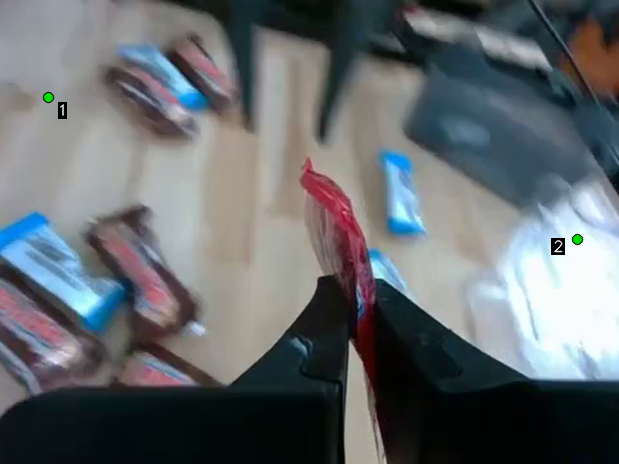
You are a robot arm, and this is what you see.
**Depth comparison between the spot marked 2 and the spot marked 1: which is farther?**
the spot marked 2

